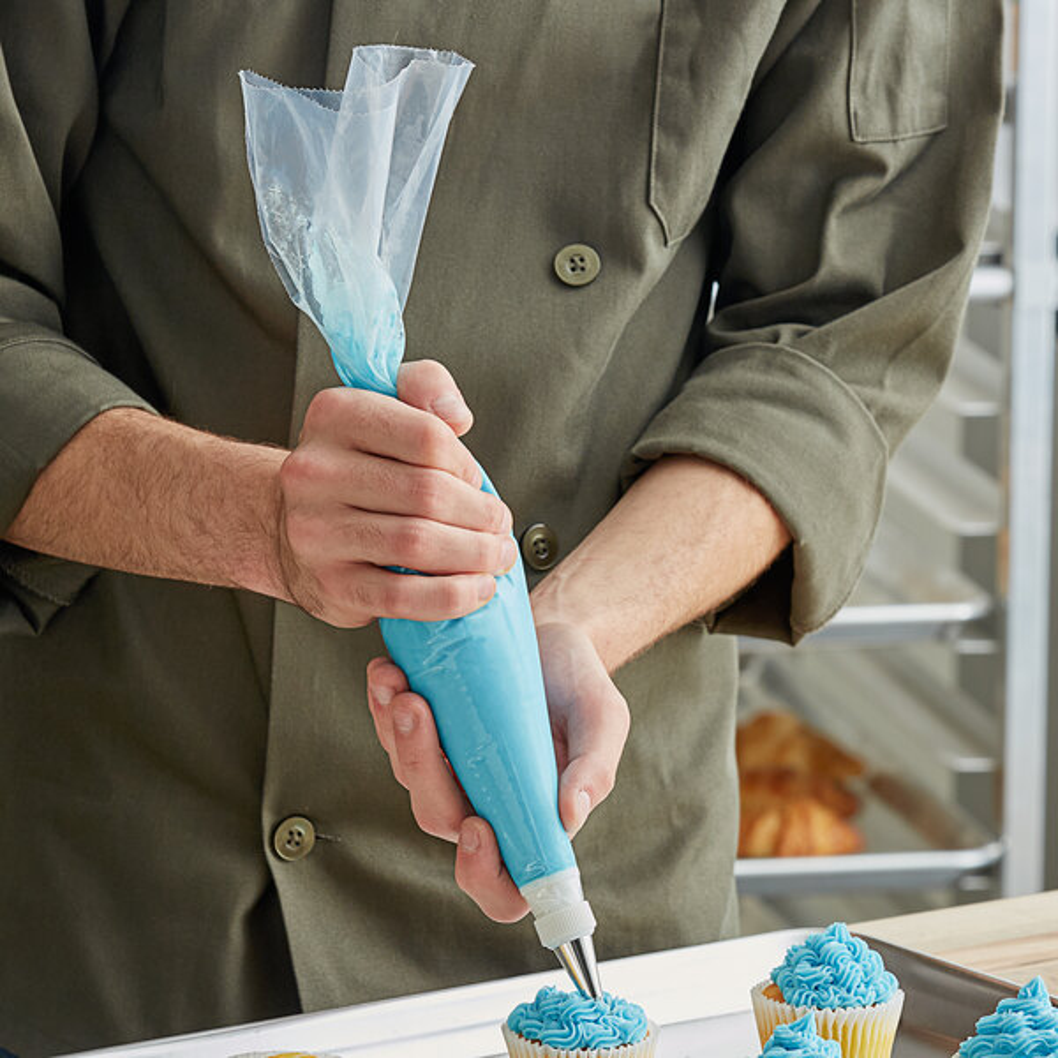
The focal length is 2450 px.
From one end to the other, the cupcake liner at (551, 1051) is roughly 68 millimetres.
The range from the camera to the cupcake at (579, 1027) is 1109 millimetres.
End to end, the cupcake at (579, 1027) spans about 70 millimetres.
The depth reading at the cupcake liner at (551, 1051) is 1108 millimetres.
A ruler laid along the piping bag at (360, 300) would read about 406 millimetres.
